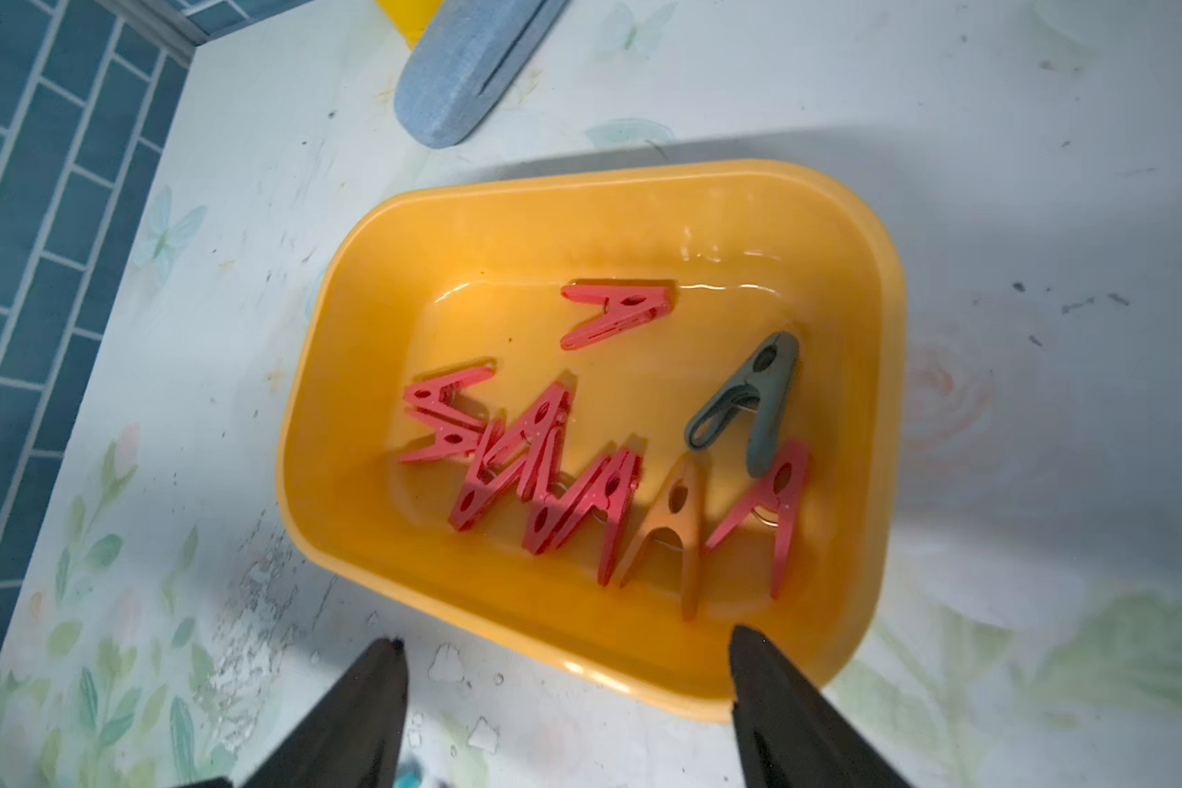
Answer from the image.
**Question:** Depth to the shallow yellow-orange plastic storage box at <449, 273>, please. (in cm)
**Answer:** Looks like 27.4 cm.

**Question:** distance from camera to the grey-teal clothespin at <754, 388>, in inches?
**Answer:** 7.5 in, roughly.

